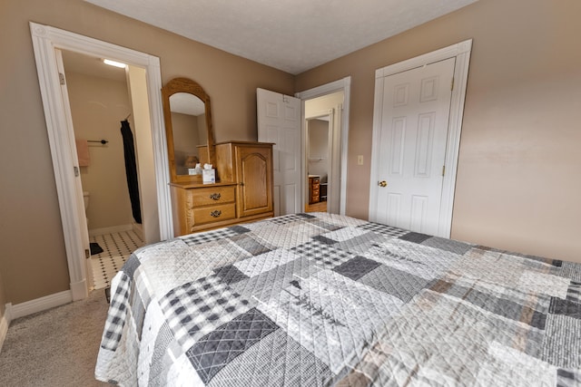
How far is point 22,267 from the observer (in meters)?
1.73

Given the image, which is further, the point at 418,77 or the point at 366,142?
the point at 366,142

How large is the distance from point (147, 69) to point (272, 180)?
1.58 meters

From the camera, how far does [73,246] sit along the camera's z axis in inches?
74.5

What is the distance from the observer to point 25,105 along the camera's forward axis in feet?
5.42

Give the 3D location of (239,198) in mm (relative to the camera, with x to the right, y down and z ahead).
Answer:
(-520, 46, 2346)

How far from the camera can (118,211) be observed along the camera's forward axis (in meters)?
3.72

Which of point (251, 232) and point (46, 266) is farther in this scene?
point (46, 266)

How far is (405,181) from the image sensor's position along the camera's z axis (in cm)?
238

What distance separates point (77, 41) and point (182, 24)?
2.70 feet

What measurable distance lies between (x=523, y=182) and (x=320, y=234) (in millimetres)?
1637

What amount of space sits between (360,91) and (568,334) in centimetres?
256

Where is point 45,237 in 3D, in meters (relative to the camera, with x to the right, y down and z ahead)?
(-1.89, 0.34, 1.79)

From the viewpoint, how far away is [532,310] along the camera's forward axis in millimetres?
696

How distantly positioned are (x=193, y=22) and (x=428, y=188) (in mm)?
2653

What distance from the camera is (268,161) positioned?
2.57 m

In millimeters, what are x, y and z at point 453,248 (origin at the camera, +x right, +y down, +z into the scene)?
(829, 282, 1178)

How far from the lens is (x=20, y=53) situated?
161 centimetres

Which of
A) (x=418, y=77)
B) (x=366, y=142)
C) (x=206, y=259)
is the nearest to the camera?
(x=206, y=259)

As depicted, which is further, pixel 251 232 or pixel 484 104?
pixel 484 104

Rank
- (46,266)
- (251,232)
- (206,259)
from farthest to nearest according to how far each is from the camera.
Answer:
(46,266) → (251,232) → (206,259)

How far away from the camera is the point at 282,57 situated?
2785mm

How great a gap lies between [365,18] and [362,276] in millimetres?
2218
